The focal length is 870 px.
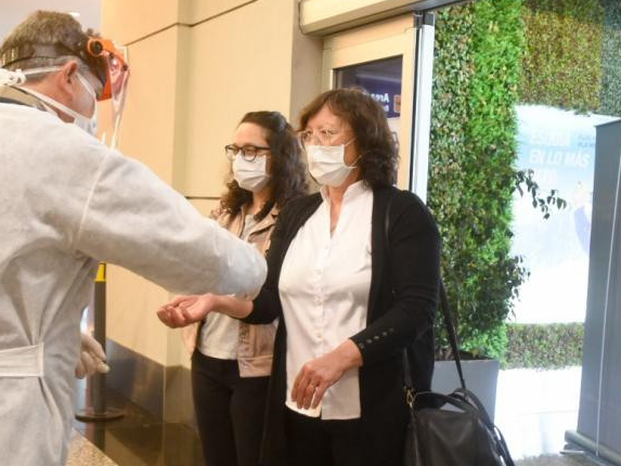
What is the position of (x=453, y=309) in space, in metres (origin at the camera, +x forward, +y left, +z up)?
(5.05, -0.84, -0.45)

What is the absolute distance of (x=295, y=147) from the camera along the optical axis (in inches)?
110

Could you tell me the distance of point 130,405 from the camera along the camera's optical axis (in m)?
5.83

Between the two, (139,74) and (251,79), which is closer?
(251,79)

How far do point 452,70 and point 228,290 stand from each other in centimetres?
383

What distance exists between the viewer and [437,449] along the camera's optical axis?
2.01 metres

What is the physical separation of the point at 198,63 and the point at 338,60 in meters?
1.38

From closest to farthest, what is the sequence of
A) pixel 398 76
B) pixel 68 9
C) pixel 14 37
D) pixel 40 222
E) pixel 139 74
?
pixel 40 222 < pixel 14 37 < pixel 398 76 < pixel 139 74 < pixel 68 9

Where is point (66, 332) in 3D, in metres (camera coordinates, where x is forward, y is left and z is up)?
(1.56, 0.43, -0.18)

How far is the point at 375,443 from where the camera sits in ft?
6.78

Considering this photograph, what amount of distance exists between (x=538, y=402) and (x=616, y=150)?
5.19 feet

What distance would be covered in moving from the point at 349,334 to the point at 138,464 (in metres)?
2.71

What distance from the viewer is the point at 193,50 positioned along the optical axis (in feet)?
17.9

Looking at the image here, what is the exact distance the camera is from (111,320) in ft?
20.6

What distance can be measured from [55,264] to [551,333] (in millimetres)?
4401

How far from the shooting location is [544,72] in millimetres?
5595

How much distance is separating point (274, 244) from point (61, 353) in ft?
2.99

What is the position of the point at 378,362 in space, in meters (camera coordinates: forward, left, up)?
(2.08, -0.16, -0.31)

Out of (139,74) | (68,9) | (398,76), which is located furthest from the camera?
(68,9)

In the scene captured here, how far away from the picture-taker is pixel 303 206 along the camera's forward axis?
2382 millimetres

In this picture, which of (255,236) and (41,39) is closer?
(41,39)

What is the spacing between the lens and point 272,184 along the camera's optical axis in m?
2.75

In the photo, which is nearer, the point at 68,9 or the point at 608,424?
the point at 608,424
